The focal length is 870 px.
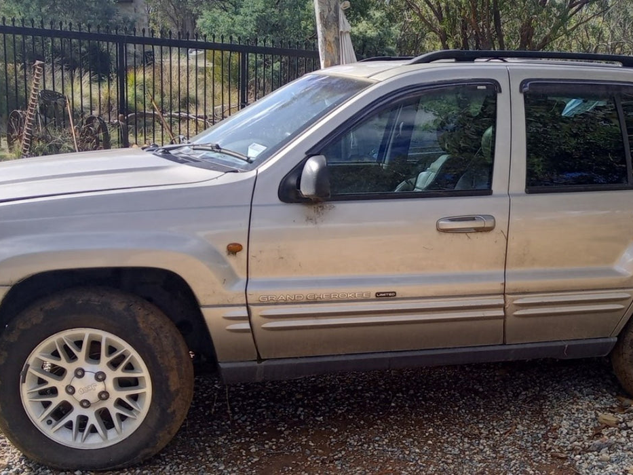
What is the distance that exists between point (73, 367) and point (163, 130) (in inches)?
361

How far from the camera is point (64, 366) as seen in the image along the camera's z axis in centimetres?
393

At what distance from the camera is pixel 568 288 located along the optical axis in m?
4.36

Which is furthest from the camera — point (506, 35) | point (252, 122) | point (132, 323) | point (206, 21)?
point (206, 21)

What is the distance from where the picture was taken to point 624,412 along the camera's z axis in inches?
183

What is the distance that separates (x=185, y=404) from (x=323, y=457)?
28.3 inches

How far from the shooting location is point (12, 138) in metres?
13.3

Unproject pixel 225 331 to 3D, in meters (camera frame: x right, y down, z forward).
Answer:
(-0.41, 0.43, 4.01)

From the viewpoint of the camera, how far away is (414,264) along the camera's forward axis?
4.13m

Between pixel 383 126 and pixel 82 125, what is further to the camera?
pixel 82 125

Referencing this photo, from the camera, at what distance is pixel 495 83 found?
4.39 metres

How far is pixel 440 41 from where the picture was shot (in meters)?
15.8

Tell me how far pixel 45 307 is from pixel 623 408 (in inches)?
121

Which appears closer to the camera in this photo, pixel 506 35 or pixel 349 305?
pixel 349 305

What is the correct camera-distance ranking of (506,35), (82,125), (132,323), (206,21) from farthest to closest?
(206,21) > (506,35) > (82,125) > (132,323)

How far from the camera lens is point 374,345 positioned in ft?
13.8

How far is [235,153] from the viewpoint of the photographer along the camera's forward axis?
4466 mm

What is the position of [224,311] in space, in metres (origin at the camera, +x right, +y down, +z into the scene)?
(-0.42, 0.33, 3.97)

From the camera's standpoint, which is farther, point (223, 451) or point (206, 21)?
point (206, 21)

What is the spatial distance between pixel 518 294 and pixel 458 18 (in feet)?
36.6

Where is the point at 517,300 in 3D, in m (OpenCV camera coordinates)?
(1.01, 0.32, 4.30)

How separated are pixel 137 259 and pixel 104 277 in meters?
0.28

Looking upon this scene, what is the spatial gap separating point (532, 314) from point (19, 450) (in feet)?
8.33
